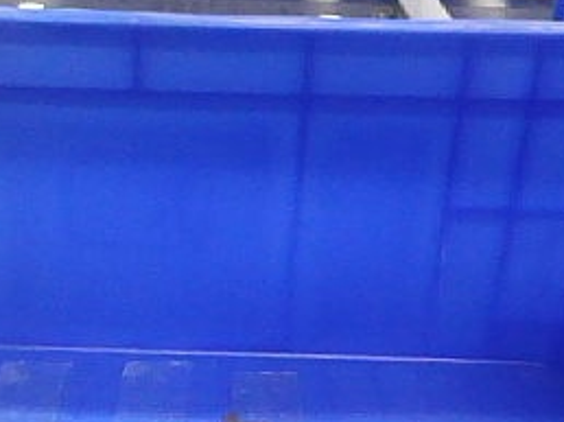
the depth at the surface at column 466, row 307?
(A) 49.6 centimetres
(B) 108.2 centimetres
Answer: (A) 49.6 centimetres
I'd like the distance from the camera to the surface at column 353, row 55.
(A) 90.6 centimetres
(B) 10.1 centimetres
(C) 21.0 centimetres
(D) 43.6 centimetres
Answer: (D) 43.6 centimetres
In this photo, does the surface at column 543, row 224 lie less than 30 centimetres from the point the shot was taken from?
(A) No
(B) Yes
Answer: (A) No
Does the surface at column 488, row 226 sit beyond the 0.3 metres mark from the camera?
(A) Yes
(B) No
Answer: (A) Yes
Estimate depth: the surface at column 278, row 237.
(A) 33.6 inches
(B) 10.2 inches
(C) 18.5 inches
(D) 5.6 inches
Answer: (C) 18.5 inches
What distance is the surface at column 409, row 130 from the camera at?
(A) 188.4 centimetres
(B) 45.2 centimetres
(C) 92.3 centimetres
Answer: (B) 45.2 centimetres
